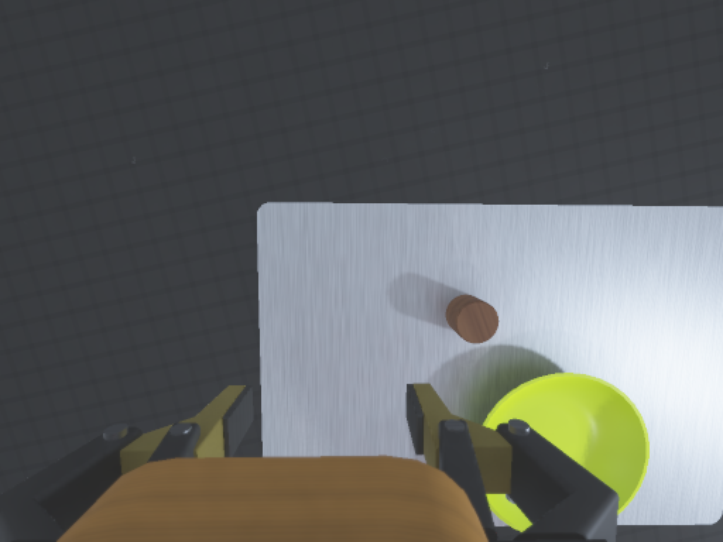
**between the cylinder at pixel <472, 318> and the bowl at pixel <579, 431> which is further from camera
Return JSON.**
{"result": "bowl"}

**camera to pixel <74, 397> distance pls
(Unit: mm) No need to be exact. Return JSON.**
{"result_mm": 300}

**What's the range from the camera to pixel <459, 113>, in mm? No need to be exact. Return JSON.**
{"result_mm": 280}

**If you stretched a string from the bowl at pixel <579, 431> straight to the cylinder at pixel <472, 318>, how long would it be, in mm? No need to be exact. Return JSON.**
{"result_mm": 162}

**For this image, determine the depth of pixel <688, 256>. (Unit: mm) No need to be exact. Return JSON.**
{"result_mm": 295}

